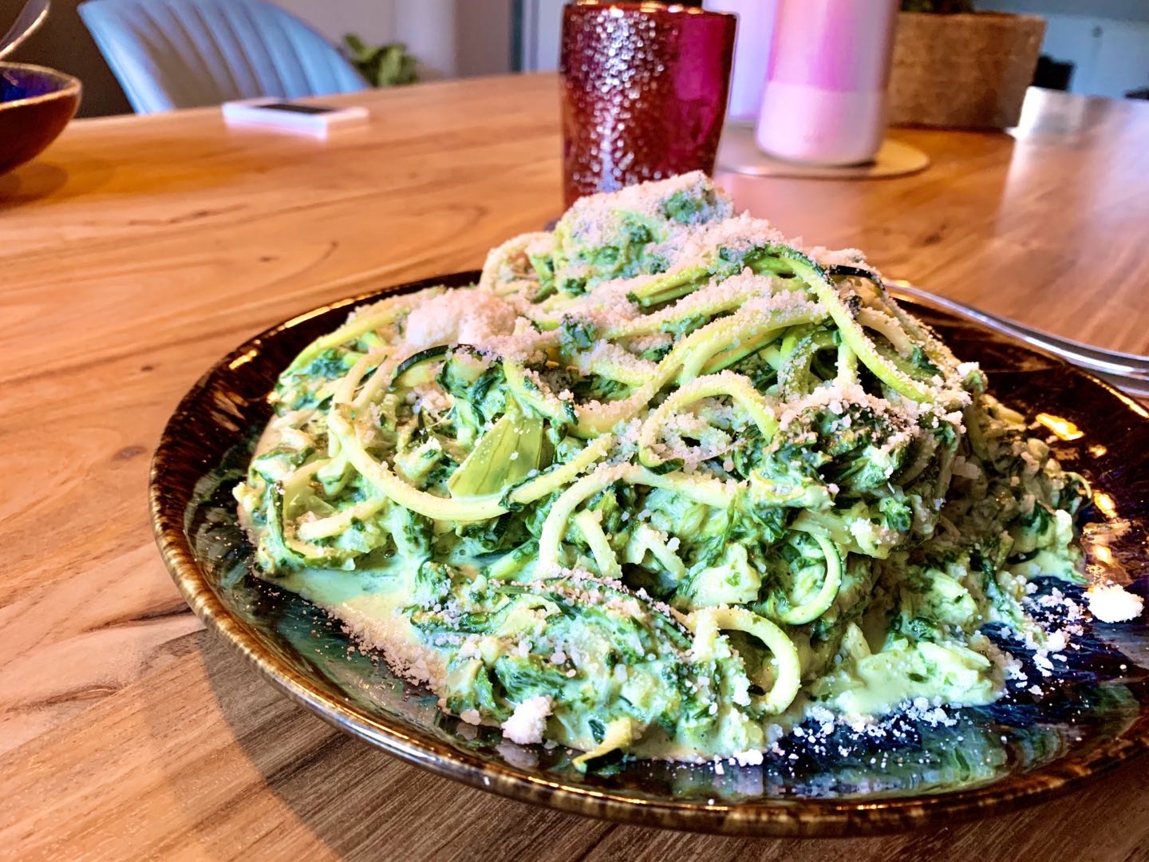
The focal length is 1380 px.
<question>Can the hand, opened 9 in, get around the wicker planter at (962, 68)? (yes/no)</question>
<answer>yes</answer>
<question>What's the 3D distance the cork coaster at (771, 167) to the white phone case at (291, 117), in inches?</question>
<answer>17.8 in</answer>
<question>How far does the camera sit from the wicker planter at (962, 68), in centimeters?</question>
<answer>140.4 cm</answer>
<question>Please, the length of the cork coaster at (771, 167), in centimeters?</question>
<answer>19.4 cm</answer>
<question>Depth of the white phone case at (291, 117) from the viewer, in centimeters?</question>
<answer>129.6 cm</answer>
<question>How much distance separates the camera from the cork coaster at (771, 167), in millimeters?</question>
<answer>1240 mm</answer>
